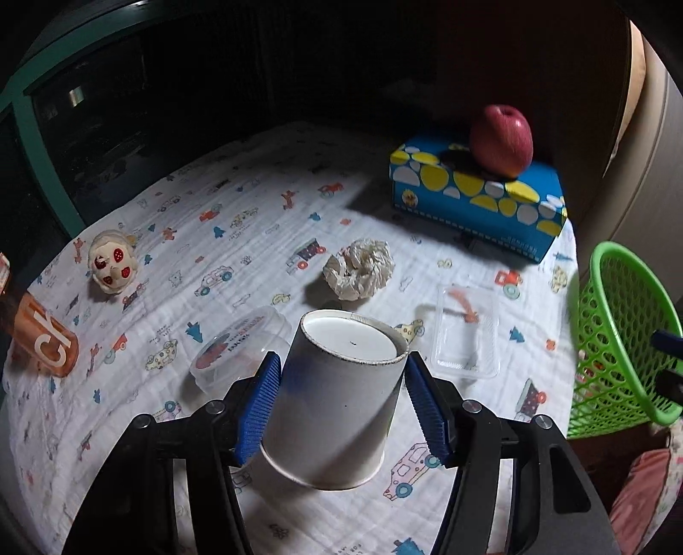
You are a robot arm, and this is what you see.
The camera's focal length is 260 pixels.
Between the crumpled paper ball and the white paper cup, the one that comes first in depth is the white paper cup.
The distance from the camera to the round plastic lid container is 167 millimeters.
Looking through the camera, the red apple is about 203 millimeters away.
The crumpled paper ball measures 62 millimeters across.
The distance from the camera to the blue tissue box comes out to 258 millimeters.
